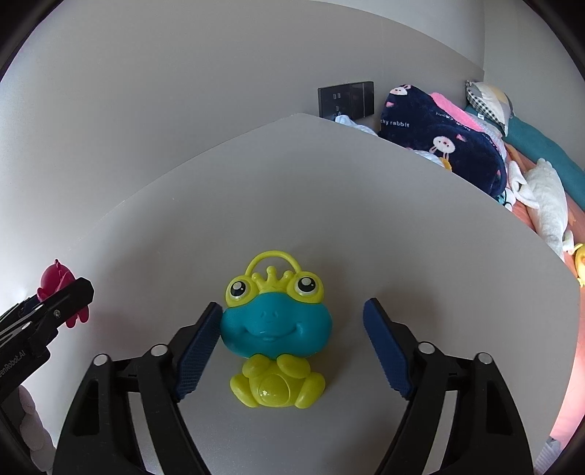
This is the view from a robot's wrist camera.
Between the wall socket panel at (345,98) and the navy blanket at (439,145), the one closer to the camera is the navy blanket.
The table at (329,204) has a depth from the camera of 18.1 centimetres.
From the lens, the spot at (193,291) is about 14.2 centimetres away.
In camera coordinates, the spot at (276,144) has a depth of 26.3 centimetres.
